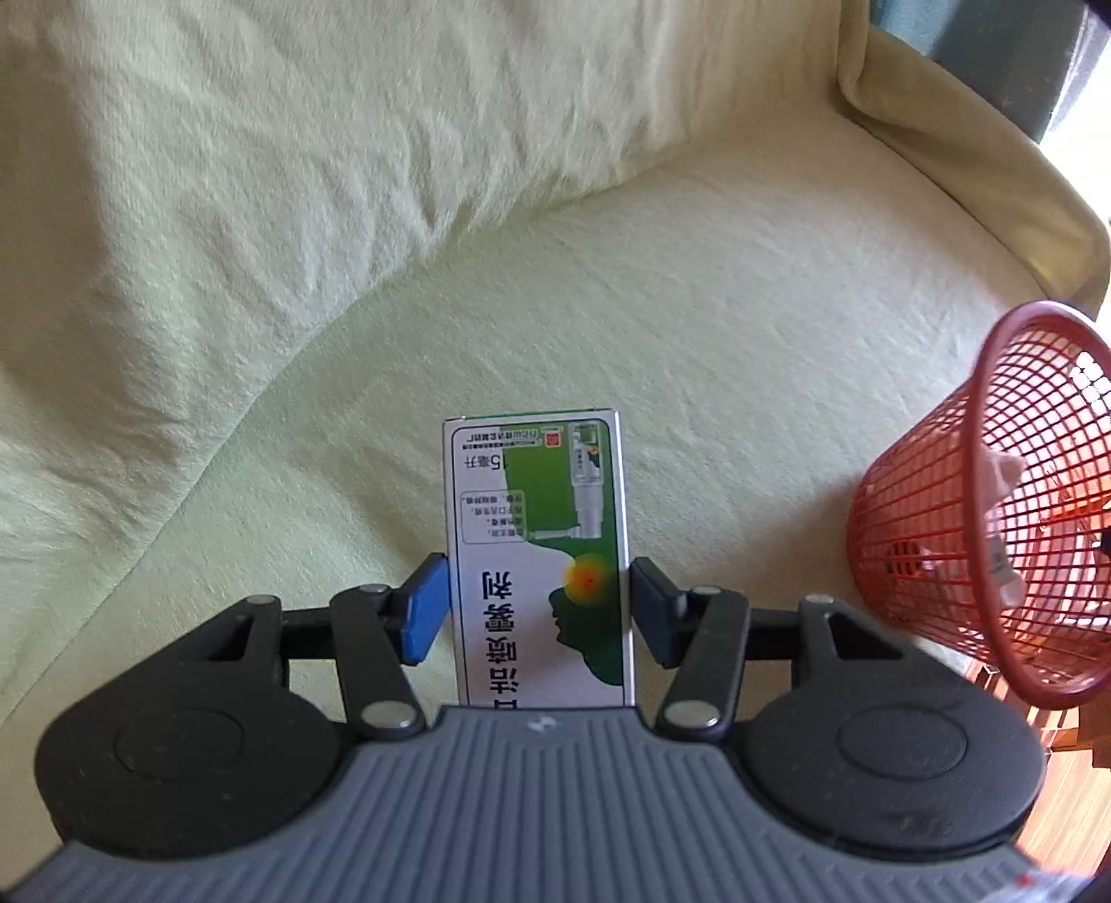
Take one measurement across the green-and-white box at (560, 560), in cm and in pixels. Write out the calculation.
Actual size ≈ 4.6 cm
Endpoints: (451, 567), (628, 556)
Size in the image = √((628 − 451)² + (567 − 556)²) = 177 px
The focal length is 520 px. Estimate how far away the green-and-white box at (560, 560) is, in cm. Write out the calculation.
Depth = focal length × actual size / size in the image = 520 × 4.6 / 177 = 13.5 cm
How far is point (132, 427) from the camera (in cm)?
24.7
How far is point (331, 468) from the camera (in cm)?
36.1
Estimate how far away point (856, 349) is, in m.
0.385
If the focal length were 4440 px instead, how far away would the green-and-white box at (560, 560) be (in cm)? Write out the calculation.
Depth = focal length × actual size / size in the image = 4440 × 4.6 / 177 = 115.4 cm
